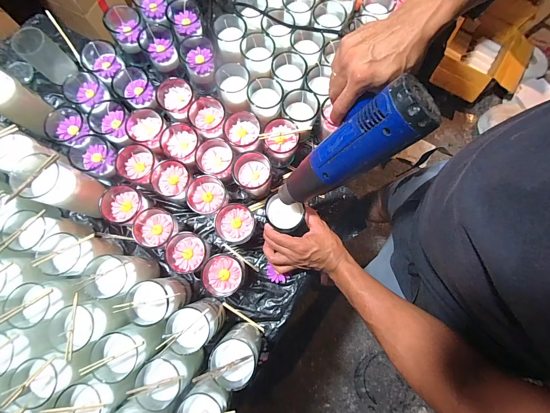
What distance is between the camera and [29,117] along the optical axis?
0.510 meters

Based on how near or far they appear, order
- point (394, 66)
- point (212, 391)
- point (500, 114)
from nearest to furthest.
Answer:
1. point (394, 66)
2. point (212, 391)
3. point (500, 114)

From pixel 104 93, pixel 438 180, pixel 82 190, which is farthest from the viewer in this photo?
pixel 104 93

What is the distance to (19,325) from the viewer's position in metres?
0.412

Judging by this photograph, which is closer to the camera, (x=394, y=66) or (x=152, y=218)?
(x=394, y=66)

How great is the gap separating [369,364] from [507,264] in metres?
1.100

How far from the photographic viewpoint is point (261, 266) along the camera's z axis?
0.529 metres

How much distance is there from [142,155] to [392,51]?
450mm

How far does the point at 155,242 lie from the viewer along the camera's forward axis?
1.550ft

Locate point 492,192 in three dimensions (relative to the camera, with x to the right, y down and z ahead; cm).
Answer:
(21.4, -1.4, 26.1)

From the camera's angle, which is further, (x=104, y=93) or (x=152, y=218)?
(x=104, y=93)

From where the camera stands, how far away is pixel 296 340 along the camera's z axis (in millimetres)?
1135

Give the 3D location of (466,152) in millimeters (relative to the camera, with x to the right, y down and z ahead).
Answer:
(229, -64, 317)

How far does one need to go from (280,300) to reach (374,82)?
402 millimetres

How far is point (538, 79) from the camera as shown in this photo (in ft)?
4.391

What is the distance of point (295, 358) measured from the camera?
1.123 metres

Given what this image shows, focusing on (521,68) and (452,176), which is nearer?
(452,176)

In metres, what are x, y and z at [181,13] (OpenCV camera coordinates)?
(-0.203, -0.418, 0.575)

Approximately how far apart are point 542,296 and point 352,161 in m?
0.209

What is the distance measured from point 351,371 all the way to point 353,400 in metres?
0.106

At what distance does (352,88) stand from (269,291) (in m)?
0.384

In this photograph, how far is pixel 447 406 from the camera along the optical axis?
0.283 m

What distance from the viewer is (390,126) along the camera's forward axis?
0.926 ft
